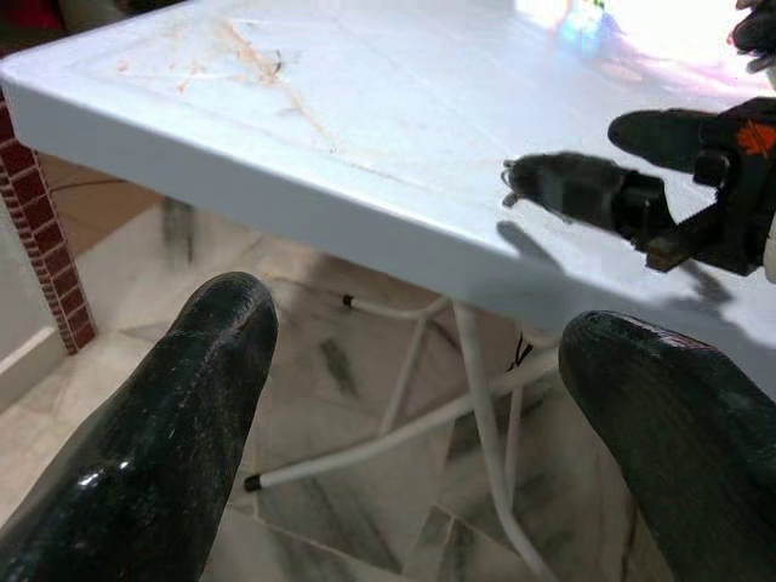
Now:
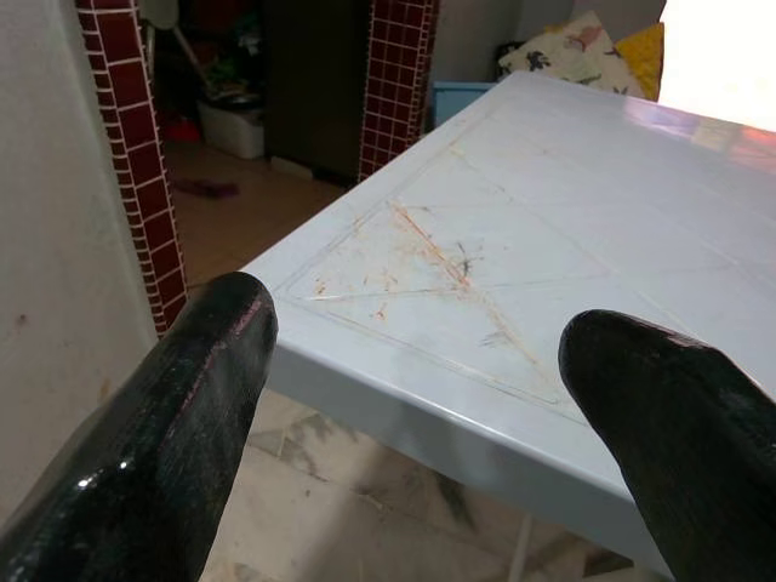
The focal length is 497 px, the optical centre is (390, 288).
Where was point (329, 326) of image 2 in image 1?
[124, 92]
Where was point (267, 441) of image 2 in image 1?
[152, 329]
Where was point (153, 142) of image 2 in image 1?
out of view
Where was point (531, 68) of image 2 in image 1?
out of view
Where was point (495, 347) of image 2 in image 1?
[287, 117]
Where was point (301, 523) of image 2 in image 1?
hidden
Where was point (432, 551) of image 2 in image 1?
[316, 413]
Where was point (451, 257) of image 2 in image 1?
[266, 59]
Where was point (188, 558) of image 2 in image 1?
on the gripper
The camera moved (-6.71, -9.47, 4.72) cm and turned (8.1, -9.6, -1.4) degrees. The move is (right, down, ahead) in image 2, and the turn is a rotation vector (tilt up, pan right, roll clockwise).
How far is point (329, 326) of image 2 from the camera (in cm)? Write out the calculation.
Match in image 1: (124, 92)
Lens distortion: small
Corrected for the turn = (124, 92) rotated by (-8.1, 9.6, 1.4) degrees = (235, 175)
Disparity in y = 175 − 326 = -151 px
Pixels from centre = 175 − 288 = -113 px
Depth = (focal length × move down − pixels from centre × move ahead) ÷ disparity = (497 × (-9.47) − (-113) × 4.72) ÷ (-151) = (-4706.59 − (-533.36)) ÷ (-151) = -4173.23 ÷ (-151) = 27.6 cm
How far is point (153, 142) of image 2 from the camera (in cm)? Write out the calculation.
Match in image 1: out of view, so can't triangulate
Depth by eye ≈ 64.6 cm
